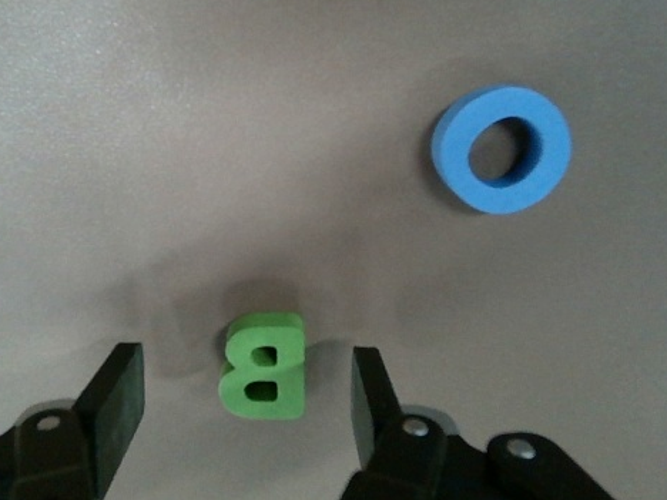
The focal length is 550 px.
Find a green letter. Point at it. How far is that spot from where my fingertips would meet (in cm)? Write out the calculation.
Where the fingertips would meet: pixel (246, 387), depth ≈ 16.4 cm
Green letter: pixel (262, 385), depth ≈ 16.6 cm
Ahead = object depth - fingertip depth = 16.6 - 16.4 = 0.2 cm
Right of the fingertips ≈ 0.5 cm
Down from the fingertips ≈ 0.0 cm
Distance = √(ahead² + right² + down²) = √(0.2² + 0.5² + 0.0²) = 0.5 cm
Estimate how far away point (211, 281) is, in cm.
15.8
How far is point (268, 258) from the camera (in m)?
0.156
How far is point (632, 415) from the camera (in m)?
0.170
